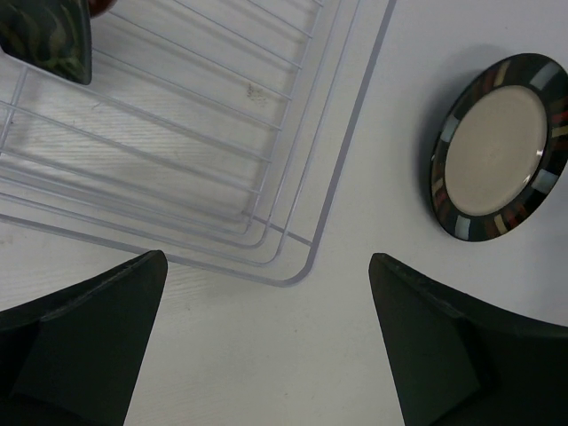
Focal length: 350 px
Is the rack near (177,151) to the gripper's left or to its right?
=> left
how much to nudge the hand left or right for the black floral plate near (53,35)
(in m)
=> left by 0.133m
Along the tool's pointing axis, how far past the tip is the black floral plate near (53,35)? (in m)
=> 0.135m
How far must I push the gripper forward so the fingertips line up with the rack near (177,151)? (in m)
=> 0.155m
